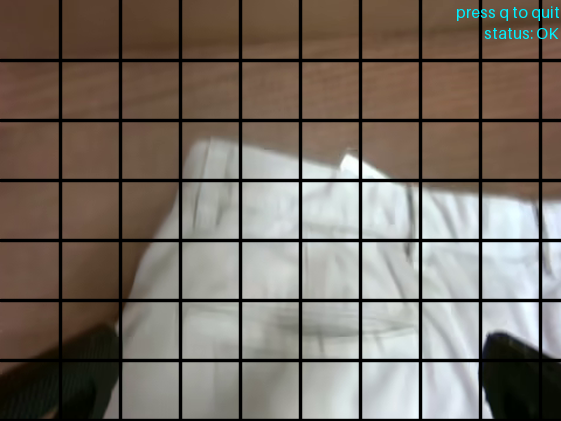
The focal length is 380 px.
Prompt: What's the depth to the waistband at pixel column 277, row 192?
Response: approximately 250 mm

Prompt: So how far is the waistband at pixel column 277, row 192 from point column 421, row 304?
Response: approximately 121 mm

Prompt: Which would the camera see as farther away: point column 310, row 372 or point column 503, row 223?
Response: point column 503, row 223

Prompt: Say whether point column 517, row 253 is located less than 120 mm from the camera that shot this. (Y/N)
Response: N

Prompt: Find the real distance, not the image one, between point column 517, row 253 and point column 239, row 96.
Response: approximately 226 mm

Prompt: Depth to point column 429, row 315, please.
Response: approximately 247 mm

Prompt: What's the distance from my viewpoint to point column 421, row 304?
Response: approximately 247 mm

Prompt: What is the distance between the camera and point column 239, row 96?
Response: approximately 258 mm

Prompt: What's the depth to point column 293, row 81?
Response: approximately 266 mm

